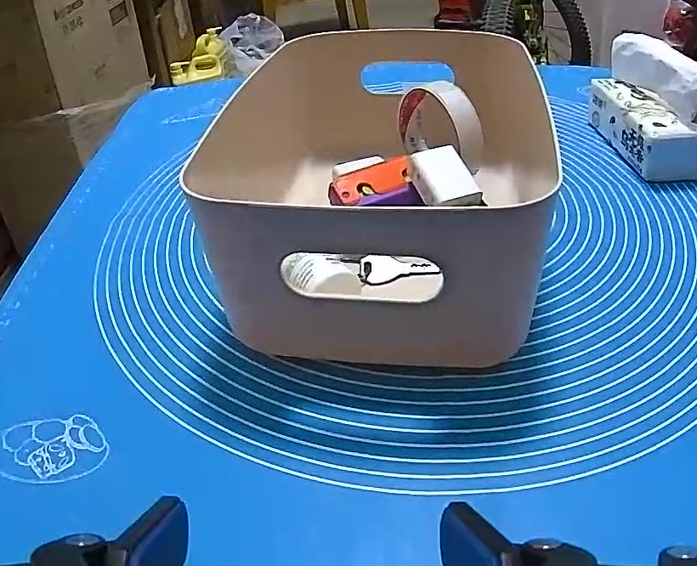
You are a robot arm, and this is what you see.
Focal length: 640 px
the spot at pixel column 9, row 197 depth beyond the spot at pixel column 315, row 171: 63.7 centimetres
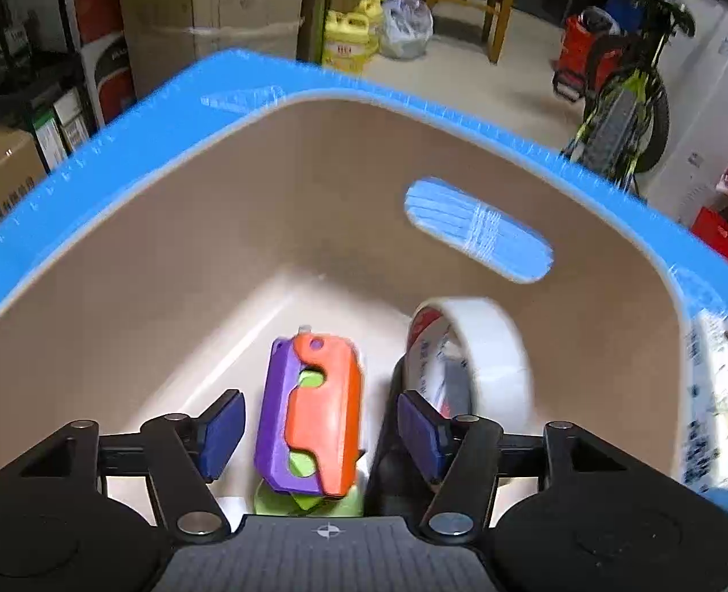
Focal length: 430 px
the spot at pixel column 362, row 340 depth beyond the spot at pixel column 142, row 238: 10.7 centimetres
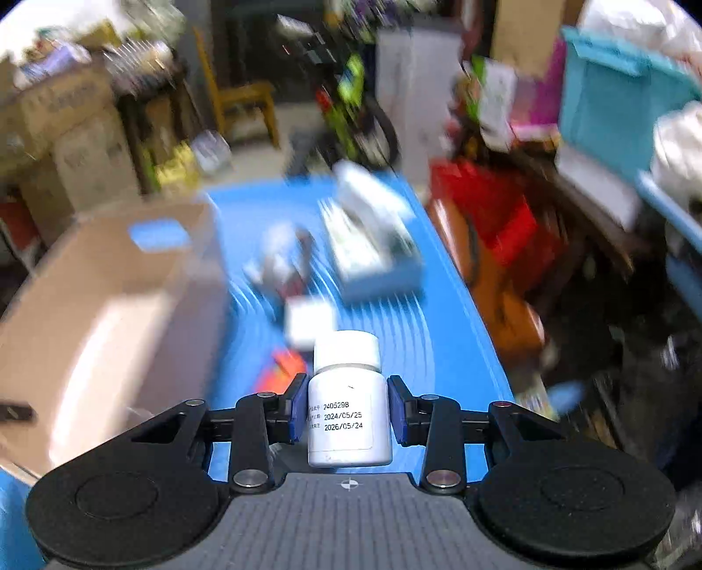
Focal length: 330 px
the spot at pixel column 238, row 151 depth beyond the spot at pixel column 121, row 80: 119.1 centimetres
